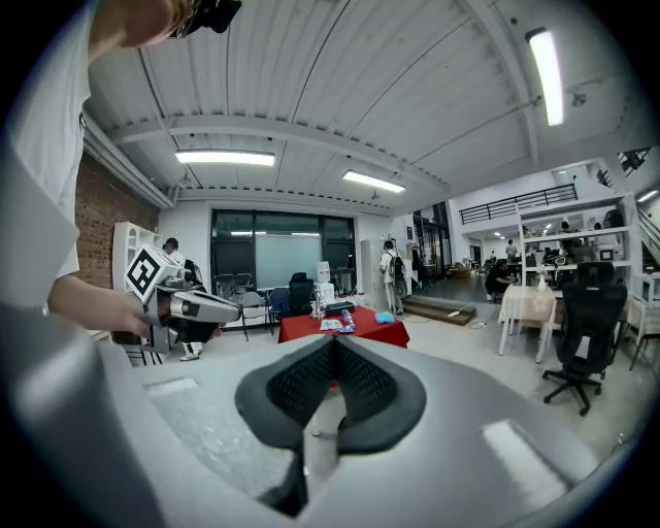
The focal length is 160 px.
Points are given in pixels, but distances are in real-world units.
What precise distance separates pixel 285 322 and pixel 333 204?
3204mm

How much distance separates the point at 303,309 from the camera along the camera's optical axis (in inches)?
111.26

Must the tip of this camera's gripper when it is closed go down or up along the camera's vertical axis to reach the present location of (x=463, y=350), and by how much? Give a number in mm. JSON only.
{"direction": "down", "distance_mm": 1181}

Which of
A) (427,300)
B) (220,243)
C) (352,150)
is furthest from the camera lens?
(427,300)

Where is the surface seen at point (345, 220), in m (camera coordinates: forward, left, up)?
(4.447, -0.383, 1.158)

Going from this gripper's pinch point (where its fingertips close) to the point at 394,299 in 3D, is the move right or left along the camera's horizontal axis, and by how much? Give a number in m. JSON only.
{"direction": "right", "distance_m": 1.428}

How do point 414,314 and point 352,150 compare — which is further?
point 414,314

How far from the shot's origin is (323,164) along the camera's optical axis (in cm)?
236.8

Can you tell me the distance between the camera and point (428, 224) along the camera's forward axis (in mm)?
4904

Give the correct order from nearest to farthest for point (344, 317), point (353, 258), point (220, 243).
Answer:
point (344, 317)
point (220, 243)
point (353, 258)

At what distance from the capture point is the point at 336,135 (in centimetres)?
171.6

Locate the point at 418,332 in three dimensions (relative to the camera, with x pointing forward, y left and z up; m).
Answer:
(2.384, -1.495, -1.279)

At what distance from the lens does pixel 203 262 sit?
8.495 feet

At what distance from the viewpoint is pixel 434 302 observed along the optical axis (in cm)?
328.5

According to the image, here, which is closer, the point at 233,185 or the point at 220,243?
the point at 233,185

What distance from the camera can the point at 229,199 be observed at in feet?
9.205

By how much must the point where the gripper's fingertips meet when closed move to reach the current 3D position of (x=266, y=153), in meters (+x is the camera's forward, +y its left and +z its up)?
(1.427, 0.770, 1.304)

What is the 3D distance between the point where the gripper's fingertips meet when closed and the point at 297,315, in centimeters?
290.0

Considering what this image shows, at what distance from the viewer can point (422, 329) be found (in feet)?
8.123

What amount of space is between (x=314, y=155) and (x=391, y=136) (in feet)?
3.794

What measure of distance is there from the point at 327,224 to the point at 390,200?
1838 millimetres

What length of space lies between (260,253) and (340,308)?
108.39 inches

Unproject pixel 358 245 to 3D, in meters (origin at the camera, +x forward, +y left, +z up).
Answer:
(4.220, -0.700, 0.381)

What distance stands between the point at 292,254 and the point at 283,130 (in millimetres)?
2701

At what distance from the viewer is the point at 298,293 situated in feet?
9.226

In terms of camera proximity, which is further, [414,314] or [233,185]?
[414,314]

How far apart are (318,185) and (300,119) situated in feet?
5.332
